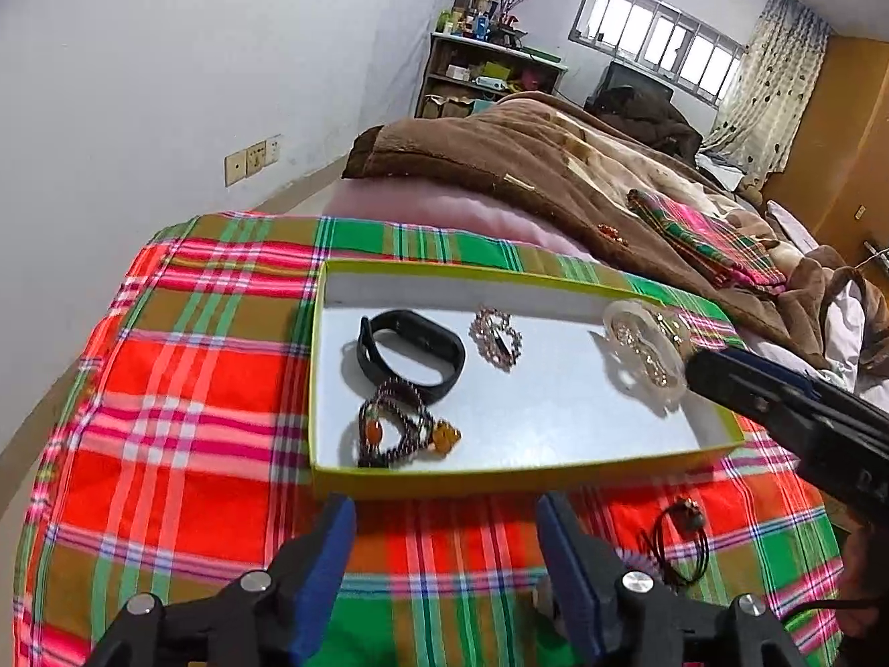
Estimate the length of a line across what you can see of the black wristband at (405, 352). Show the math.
Real span: about 6.5 cm
Edges: (359, 335), (460, 373)
Apparent span = sqrt((460 - 359)^2 + (373 - 335)^2) = 108 px
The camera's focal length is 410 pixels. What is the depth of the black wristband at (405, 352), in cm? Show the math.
Depth = focal length * real span / apparent span = 410 * 6.5 / 108 = 24.7 cm
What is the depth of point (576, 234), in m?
0.476
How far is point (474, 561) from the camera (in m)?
0.183
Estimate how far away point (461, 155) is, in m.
0.461
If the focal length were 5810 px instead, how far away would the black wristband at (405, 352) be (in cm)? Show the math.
Depth = focal length * real span / apparent span = 5810 * 6.5 / 108 = 349.7 cm
